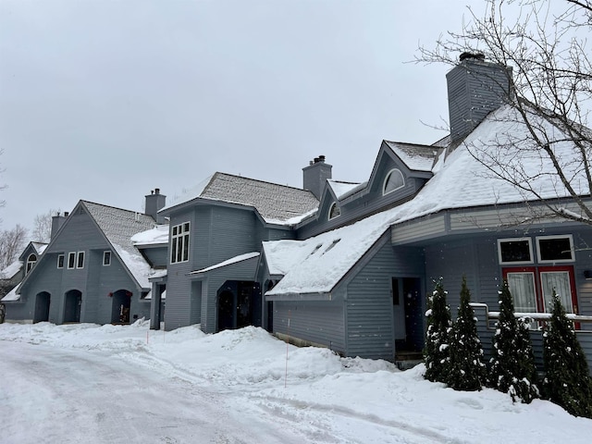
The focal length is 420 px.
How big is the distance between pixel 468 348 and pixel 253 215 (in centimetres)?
1600

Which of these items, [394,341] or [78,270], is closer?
[394,341]

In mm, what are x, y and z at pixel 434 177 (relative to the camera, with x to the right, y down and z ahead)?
(4395, -1426, 13242)

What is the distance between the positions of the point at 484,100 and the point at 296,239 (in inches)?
471

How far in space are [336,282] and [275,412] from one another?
4.80 meters

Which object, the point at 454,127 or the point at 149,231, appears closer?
the point at 454,127

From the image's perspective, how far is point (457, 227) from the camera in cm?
1019

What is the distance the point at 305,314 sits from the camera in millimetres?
14773

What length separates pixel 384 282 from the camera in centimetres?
1233

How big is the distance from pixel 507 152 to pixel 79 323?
2918 cm

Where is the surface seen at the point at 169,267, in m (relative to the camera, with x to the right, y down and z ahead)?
(-6.93, 2.51, 22.88)

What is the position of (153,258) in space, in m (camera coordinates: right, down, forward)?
(-9.91, 2.53, 28.89)

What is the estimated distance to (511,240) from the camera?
10430 millimetres

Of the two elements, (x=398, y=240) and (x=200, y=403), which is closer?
(x=200, y=403)

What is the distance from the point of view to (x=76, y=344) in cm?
1822

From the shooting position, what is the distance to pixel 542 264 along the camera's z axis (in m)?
10.1

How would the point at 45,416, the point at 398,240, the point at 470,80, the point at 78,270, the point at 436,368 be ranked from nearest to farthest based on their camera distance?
the point at 45,416 → the point at 436,368 → the point at 398,240 → the point at 470,80 → the point at 78,270

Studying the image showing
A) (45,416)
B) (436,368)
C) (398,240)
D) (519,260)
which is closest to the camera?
(45,416)

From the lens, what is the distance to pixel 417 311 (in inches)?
514

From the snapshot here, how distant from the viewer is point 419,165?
13688 mm

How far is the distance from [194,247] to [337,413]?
15.2 m

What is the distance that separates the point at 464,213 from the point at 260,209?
14.1 meters

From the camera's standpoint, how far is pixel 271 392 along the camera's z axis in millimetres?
8703
